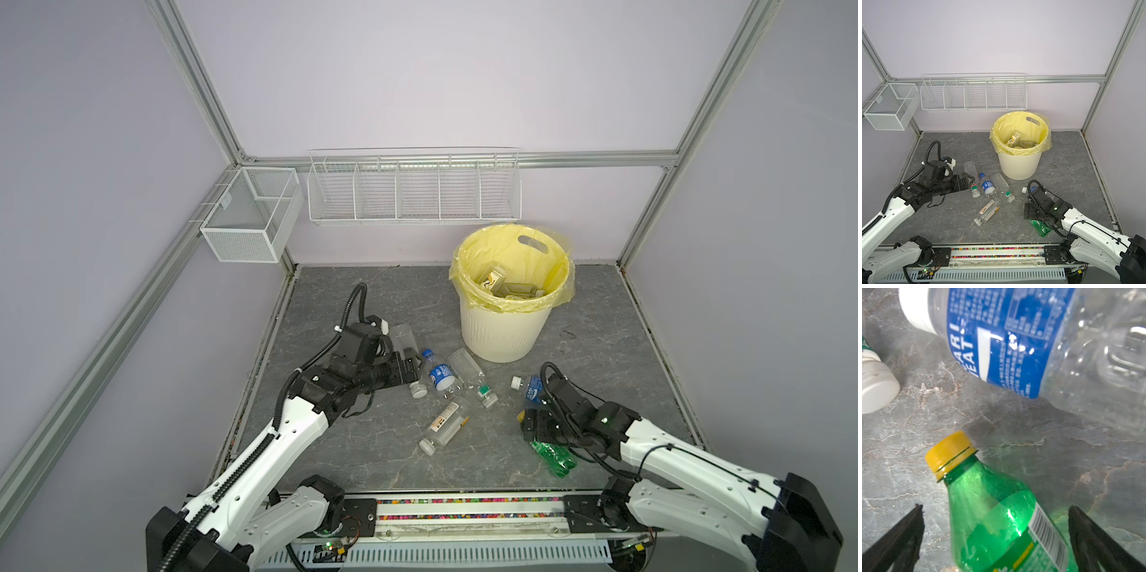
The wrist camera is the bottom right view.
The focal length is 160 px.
The green bottle @ (975, 484) is at a depth of four inches.
The green bottle @ (975, 484) lies to the gripper's left.
